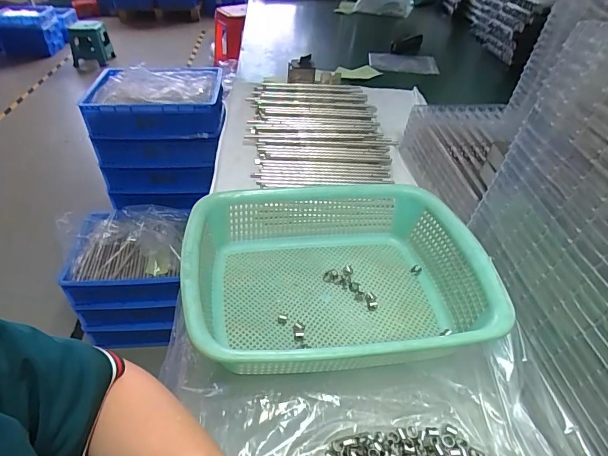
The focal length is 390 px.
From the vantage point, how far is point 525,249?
0.389 meters

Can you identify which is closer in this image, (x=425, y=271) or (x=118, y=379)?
(x=118, y=379)

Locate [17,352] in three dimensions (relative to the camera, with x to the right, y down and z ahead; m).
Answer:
(-0.178, 0.077, 0.229)

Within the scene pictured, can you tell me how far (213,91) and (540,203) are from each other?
1045 millimetres

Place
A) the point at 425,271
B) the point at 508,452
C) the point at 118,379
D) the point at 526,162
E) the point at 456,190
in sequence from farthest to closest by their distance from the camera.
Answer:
1. the point at 456,190
2. the point at 425,271
3. the point at 526,162
4. the point at 508,452
5. the point at 118,379

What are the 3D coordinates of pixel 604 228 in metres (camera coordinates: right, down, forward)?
(0.215, 0.001, 0.305)

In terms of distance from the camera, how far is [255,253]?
1.603ft

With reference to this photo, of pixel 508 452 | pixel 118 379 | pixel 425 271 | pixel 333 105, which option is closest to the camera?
pixel 118 379

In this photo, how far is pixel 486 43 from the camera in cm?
112.1

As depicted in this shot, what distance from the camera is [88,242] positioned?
3.485ft

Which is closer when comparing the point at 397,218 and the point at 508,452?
the point at 508,452

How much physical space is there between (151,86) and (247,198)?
952mm

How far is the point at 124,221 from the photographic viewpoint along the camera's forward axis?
112.4 cm

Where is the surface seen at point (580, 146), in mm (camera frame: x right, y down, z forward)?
(212, -63, 326)

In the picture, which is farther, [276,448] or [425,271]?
[425,271]

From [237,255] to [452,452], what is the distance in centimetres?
29.3

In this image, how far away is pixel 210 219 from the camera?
0.462 metres

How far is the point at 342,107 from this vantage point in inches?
30.46

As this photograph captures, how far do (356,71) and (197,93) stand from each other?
1.606 ft

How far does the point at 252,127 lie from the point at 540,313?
0.525 meters

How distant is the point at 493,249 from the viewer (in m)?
0.428

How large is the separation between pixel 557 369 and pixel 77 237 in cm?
108.1

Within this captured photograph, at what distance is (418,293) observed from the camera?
46.9cm
